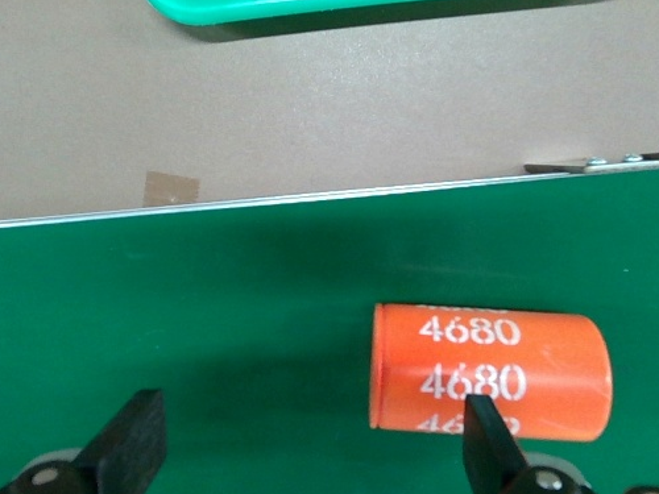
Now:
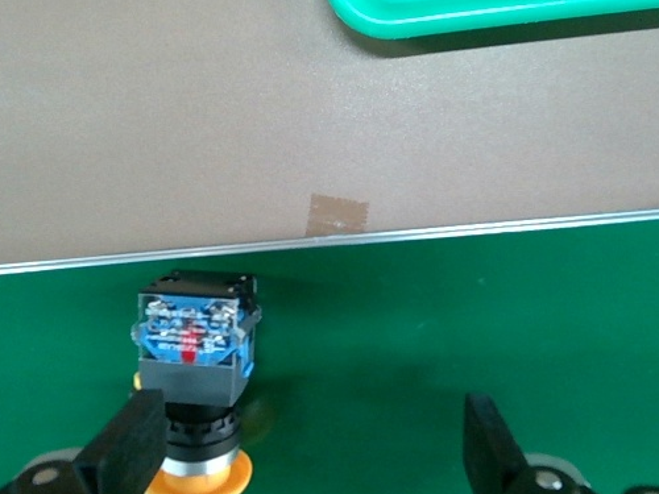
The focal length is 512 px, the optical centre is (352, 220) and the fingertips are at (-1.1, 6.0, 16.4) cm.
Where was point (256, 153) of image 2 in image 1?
[91, 132]
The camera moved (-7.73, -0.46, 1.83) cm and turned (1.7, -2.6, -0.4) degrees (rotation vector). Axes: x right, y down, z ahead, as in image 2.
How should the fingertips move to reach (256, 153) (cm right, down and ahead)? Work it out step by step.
In image 1: (91, 132)
Lens distortion: small
Without the rotation = (91, 132) rotated by (-1.7, 2.6, 0.4) degrees = (121, 148)
Shift in x = 121 - 256 = -135 px
Pixels from centre = 121 - 352 = -231 px
Depth = (focal length * move right - pixels from centre * move ahead) / shift = (512 * (-7.73) - (-231) * 1.83) / (-135) = (-3957.76 - (-422.73)) / (-135) = -3535.03 / (-135) = 26.2 cm
Right of the camera = (x - centre x) * depth / focal length = (256 - 352) * 26.2 / 512 = -4.9 cm
Down from the camera = (y - centre y) * depth / focal length = (153 - 220) * 26.2 / 512 = -3.4 cm
Offset = (right, down, depth) - fingertips = (-4.9, -3.4, 26.2) - (-1.1, 6.0, 16.4) = (-3.8, -9.4, 9.8) cm
Between the fingers? no
